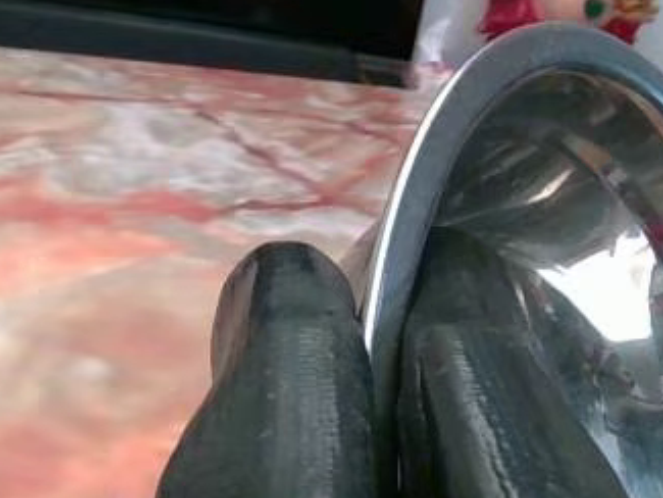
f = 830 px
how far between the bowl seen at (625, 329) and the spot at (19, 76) 68.6 cm
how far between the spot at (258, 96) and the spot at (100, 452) 54.3 cm
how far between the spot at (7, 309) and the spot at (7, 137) 24.5 cm
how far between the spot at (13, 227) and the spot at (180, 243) 9.8 cm
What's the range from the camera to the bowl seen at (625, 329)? 18.3 cm
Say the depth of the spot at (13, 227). 47.5 cm
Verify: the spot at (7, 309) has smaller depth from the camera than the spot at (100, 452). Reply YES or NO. NO
